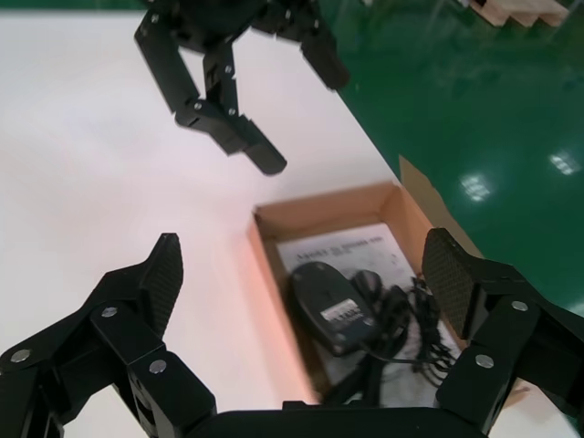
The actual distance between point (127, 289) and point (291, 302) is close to 0.277 m.
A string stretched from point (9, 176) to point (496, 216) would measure 1.720 m.
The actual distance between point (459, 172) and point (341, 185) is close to 1.493 m.
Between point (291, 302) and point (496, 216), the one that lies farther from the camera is point (496, 216).
